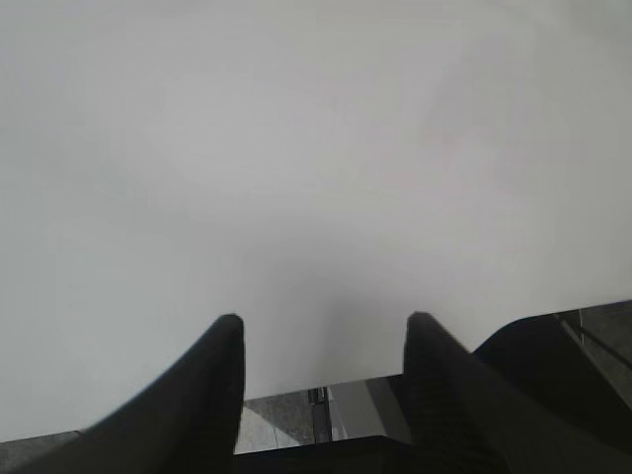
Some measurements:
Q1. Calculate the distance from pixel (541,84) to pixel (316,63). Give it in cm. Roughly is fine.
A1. Best guess: 16cm.

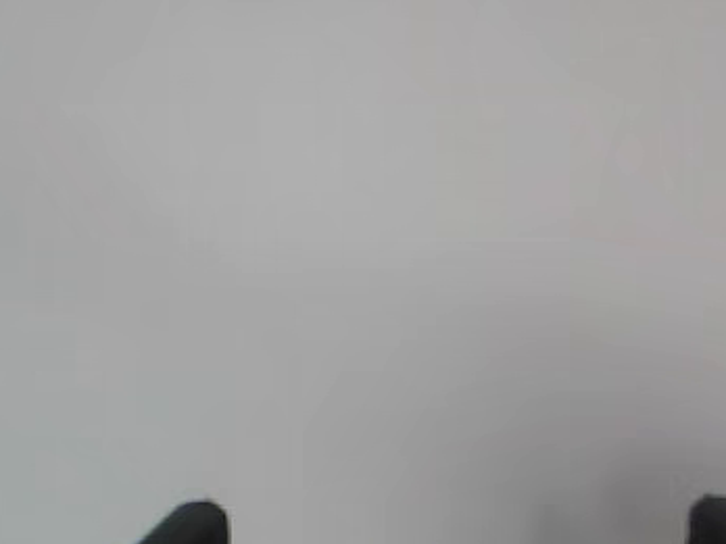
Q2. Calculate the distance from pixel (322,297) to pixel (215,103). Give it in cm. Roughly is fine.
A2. Best guess: 7cm.

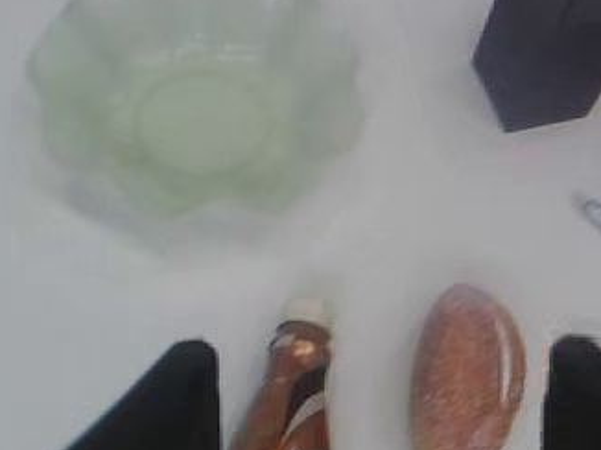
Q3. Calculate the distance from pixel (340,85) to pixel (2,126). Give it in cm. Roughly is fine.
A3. Best guess: 23cm.

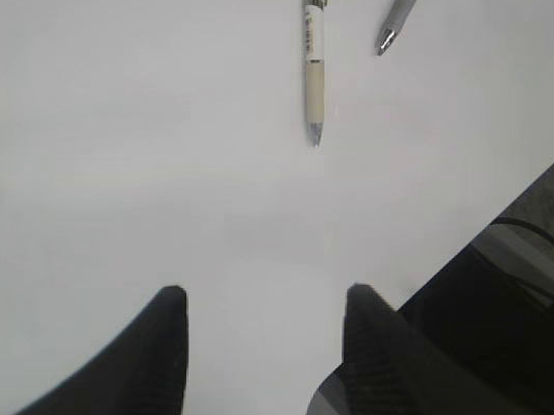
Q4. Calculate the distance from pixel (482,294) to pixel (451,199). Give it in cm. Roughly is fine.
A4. Best guess: 34cm.

